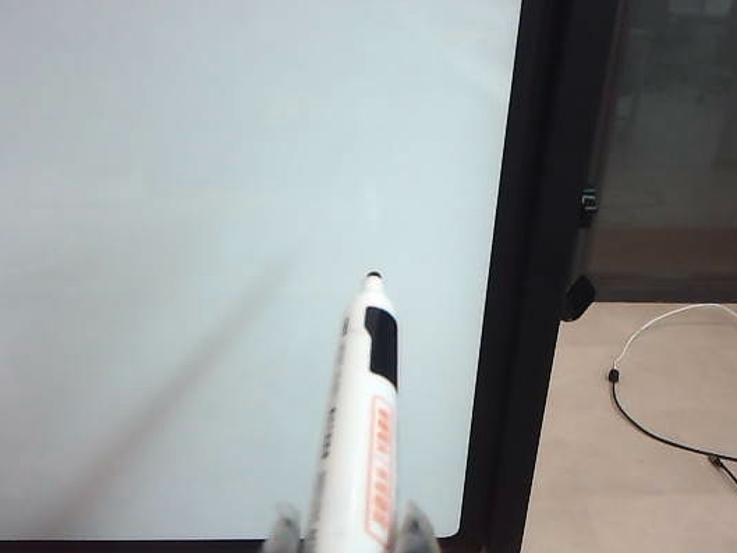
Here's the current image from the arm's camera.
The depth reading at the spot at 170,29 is 279 millimeters.
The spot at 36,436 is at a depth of 377 millimeters.
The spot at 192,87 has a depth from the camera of 289 millimeters.
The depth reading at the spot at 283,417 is 366 millimeters.
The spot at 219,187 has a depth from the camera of 309 millimeters.
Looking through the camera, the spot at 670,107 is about 2031 millimeters away.
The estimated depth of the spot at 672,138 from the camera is 2076 millimeters.
